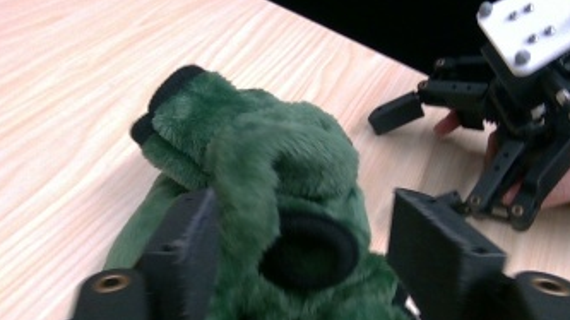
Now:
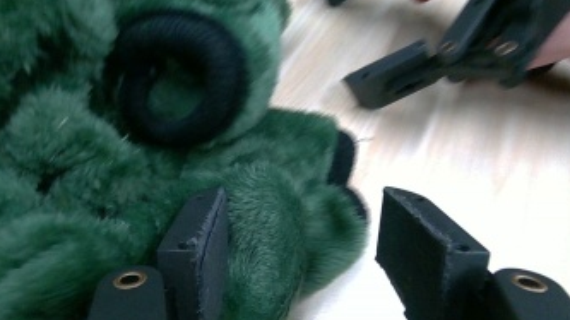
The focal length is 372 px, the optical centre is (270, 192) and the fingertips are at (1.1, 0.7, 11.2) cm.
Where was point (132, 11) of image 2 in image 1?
[284, 209]
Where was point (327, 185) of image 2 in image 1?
[392, 306]
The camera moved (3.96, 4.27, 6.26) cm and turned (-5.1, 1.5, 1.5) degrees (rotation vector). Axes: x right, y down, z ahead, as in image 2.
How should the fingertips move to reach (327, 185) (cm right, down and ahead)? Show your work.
Same point in image 1: (392, 306)
Lens distortion: small
Without the rotation = (392, 306) rotated by (5.1, -1.5, -1.5) degrees = (381, 267)
Shift in y = 267 - 185 = 82 px
Pixels from centre = 267 - 192 = 75 px
Depth = (focal length * move down - pixels from centre * move ahead) / shift = (372 * 4.27 - 75 * 6.26) / 82 = (1588.44 - 469.5) / 82 = 1118.94 / 82 = 13.6 cm
Right of the camera = (x - centre x) * depth / focal length = (327 - 270) * 13.6 / 372 = 2.1 cm
Down from the camera = (y - centre y) * depth / focal length = (185 - 192) * 13.6 / 372 = -0.3 cm
Offset = (right, down, depth) - fingertips = (2.1, -0.3, 13.6) - (1.1, 0.7, 11.2) = (1.0, -1.0, 2.4) cm
If I closed now, would that point be between the fingertips? no
